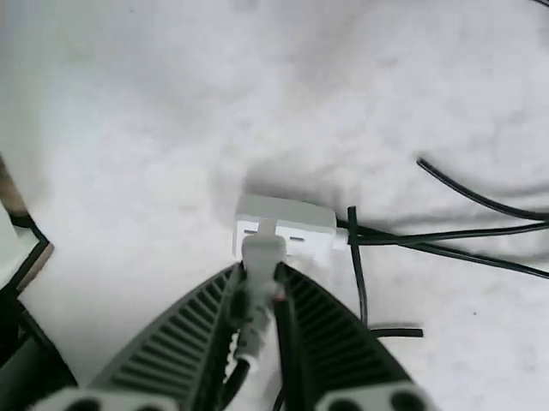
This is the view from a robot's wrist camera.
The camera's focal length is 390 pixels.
(1) Find the distance between point x=517, y=388 and the camera. Reply in plain English.
Solution: By my estimate, point x=517, y=388 is 24 centimeters from the camera.
(2) Find the distance between point x=434, y=136 and the camera. Reply in plain English.
Solution: From the lens, point x=434, y=136 is about 19 centimeters away.
(3) From where the camera is, is point x=39, y=44 the more distant one compared to point x=301, y=280? Write 1 for yes and 0 for no.
Solution: 1
(4) From the viewpoint of this shot, is point x=178, y=334 under 16 centimeters away? Write 1 for yes and 0 for no.
Solution: 1
